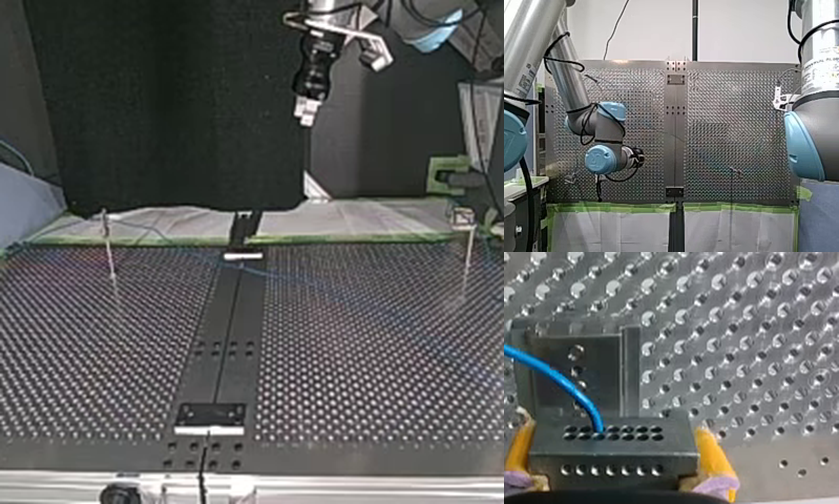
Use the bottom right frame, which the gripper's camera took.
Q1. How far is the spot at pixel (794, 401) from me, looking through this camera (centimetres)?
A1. 32.7

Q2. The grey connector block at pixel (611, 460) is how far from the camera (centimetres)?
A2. 13.4

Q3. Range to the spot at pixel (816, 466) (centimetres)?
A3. 36.2

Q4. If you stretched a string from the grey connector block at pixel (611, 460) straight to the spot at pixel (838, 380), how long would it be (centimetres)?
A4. 22.7

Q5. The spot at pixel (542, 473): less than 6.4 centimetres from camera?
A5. No

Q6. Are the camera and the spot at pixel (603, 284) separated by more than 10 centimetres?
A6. Yes

